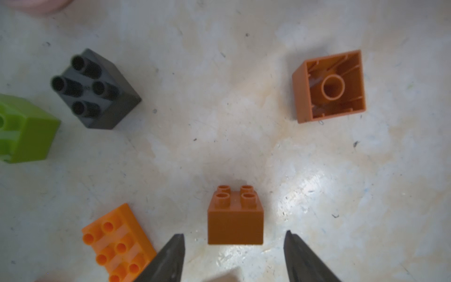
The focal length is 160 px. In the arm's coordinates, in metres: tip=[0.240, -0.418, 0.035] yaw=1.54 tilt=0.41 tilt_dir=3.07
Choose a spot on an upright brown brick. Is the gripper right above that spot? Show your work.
Upright brown brick: at (235, 220)
Spot straight below the gripper: (230, 222)
Offset right in the image ≈ 0.002 m
Offset up in the image ≈ 0.017 m
Image right, in the arm's axes = (cos(yaw), sin(yaw)) = (cos(1.54), sin(1.54)) = (0.031, 1.000)
Image up, in the arm's axes = (-sin(yaw), cos(yaw)) = (-1.000, 0.031)
Move = offset right × image right + offset up × image up = 0.002 × (0.031, 1.000) + 0.017 × (-1.000, 0.031) = (-0.017, 0.003) m
Goal = tip + move = (0.240, -0.418) + (-0.017, 0.003) = (0.223, -0.415) m
Distance to move = √((-0.017)² + 0.003²) = 0.017 m
Lined up (within 0.02 m)? 0.017 < 0.02, so yes
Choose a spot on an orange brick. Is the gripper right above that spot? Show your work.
Orange brick: at (117, 244)
Spot straight below the gripper: (230, 222)
Offset right in the image ≈ -0.075 m
Offset up in the image ≈ -0.007 m
Image right, in the arm's axes = (cos(yaw), sin(yaw)) = (cos(1.54), sin(1.54)) = (0.031, 1.000)
Image up, in the arm's axes = (-sin(yaw), cos(yaw)) = (-1.000, 0.031)
Move = offset right × image right + offset up × image up = -0.075 × (0.031, 1.000) + (-0.007) × (-1.000, 0.031) = (0.005, -0.075) m
Goal = tip + move = (0.240, -0.418) + (0.005, -0.075) = (0.245, -0.493) m
Distance to move = √(0.005² + (-0.075)²) = 0.075 m
Lined up (within 0.02 m)? 0.075 ≥ 0.02, so no
